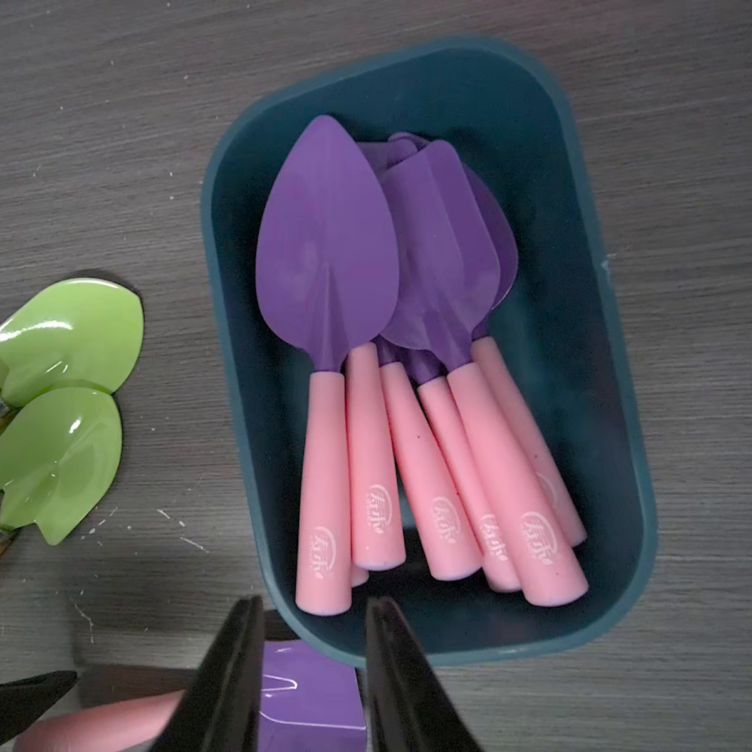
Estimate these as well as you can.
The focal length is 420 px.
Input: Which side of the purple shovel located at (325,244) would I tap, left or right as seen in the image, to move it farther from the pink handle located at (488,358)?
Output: right
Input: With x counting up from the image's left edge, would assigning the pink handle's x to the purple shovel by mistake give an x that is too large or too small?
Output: too large
